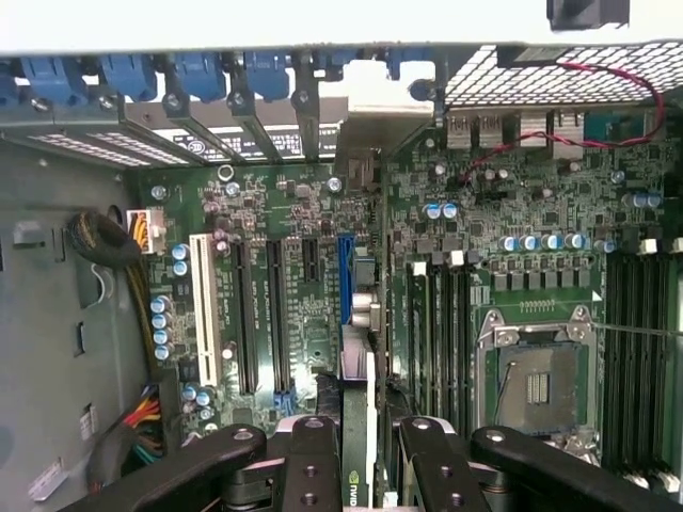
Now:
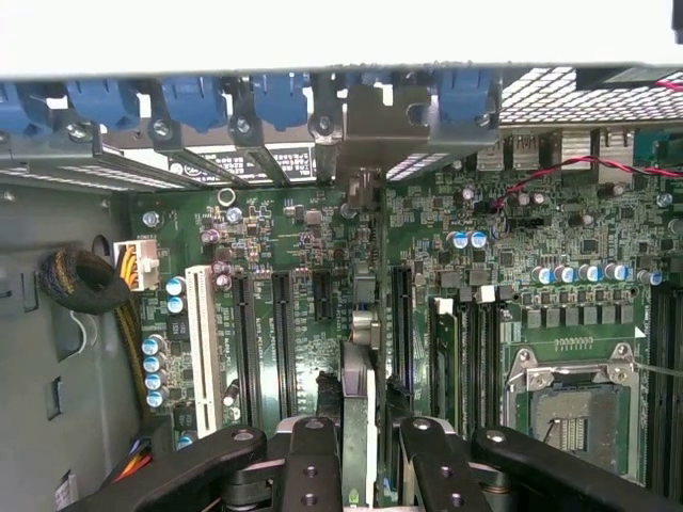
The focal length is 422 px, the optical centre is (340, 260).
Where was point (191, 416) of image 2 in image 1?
[194, 368]
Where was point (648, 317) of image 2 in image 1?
[604, 282]
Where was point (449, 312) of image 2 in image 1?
[423, 273]
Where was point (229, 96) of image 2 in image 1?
[228, 75]
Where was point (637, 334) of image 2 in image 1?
[594, 297]
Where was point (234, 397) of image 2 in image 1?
[232, 351]
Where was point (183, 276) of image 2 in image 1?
[187, 243]
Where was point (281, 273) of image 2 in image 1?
[274, 240]
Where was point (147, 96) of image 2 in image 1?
[163, 75]
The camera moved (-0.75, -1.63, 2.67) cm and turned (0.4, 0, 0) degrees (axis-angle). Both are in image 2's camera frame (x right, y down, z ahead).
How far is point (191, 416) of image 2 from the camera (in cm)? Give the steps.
Match in image 1: (194, 368)
Lens distortion: small
Corrected for the turn = (194, 368) rotated by (-0.4, 0, 0) degrees = (194, 371)
Disparity in y = 371 - 416 = -45 px
Pixels from centre = 371 - 260 = 111 px
Depth = (focal length * move down - pixels from centre * move ahead) / disparity = (422 * (-1.63) - 111 * 2.67) / (-45) = (-687.86 - 296.37) / (-45) = -984.23 / (-45) = 21.9 cm
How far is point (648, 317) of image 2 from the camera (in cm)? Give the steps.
Match in image 1: (604, 282)
Lens distortion: small
Corrected for the turn = (604, 282) rotated by (-0.4, 0, 0) degrees = (604, 285)
Disparity in x = 604 - 648 = -44 px
Pixels from centre = 604 - 340 = 264 px
Depth = (focal length * move right - pixels from centre * move ahead) / disparity = (422 * (-0.75) - 264 * 2.67) / (-44) = (-316.5 - 704.88) / (-44) = -1021.38 / (-44) = 23.2 cm
